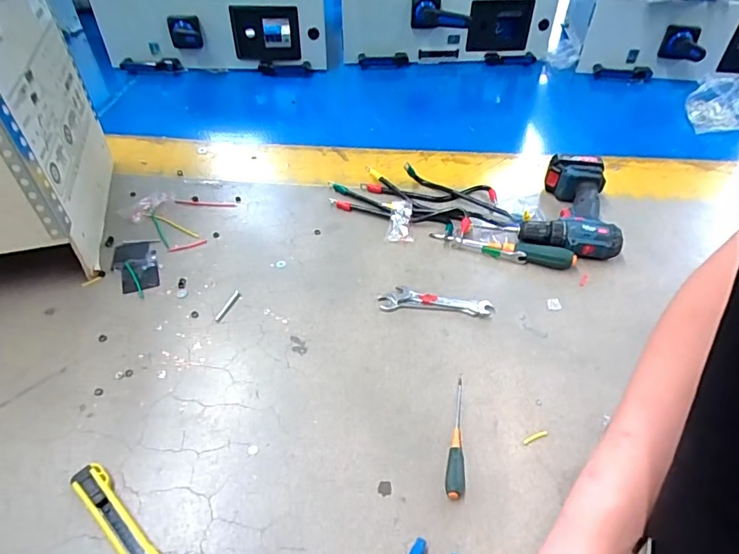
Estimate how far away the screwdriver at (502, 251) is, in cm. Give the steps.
Opposite edges: (430, 237), (577, 258)
Real size across the view ≈ 24.0 cm
Apparent size = sqrt((577 - 430)^2 + (258 - 237)^2) = 148 px
Focal length ≈ 470 px
Depth = focal length * real size / apparent size = 470 * 24.0 / 148 = 76.2 cm
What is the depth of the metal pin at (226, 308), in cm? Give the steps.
Opposite edges: (239, 291), (215, 322)
Real size across the view ≈ 5.7 cm
Apparent size = sqrt((239 - 215)^2 + (322 - 291)^2) = 39 px
Depth = focal length * real size / apparent size = 470 * 5.7 / 39 = 68.7 cm
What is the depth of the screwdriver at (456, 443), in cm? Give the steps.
Opposite edges: (458, 379), (457, 500)
Real size across the view ≈ 14.2 cm
Apparent size = sqrt((458 - 457)^2 + (500 - 379)^2) = 121 px
Depth = focal length * real size / apparent size = 470 * 14.2 / 121 = 55.2 cm
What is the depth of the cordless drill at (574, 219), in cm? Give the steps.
Opposite edges: (579, 156), (579, 257)
Real size across the view ≈ 17.3 cm
Apparent size = 257 - 156 = 101 px
Depth = focal length * real size / apparent size = 470 * 17.3 / 101 = 80.5 cm
